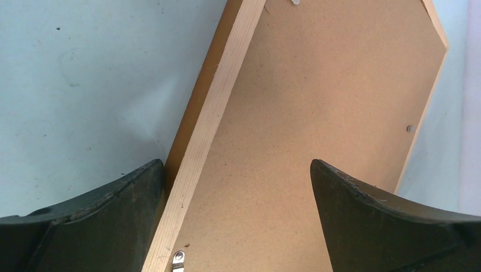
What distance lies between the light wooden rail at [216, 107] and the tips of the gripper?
39 mm.
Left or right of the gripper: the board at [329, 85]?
Right.
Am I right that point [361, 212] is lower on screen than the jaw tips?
Yes.
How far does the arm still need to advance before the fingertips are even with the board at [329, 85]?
92 mm.
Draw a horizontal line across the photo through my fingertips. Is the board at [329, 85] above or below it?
Above.
